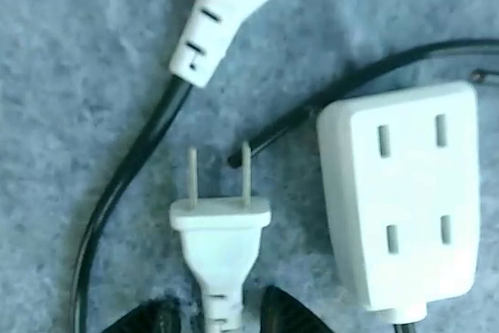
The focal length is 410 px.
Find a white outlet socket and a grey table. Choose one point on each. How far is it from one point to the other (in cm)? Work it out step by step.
White outlet socket: pixel (397, 202), depth ≈ 9.0 cm
Grey table: pixel (0, 183), depth ≈ 10.2 cm
Offset across the image ≈ 9.2 cm
Depth offset = 10.2 - 9.0 = 1.2 cm
Total distance = √(offset across the image² + depth offset²) = √(9.2² + 1.2²) = 9.3 cm
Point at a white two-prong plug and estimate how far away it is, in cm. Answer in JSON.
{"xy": [220, 238], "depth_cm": 10.0}
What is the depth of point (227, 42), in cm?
8.9
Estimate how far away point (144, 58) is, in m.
0.094
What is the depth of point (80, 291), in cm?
11.1
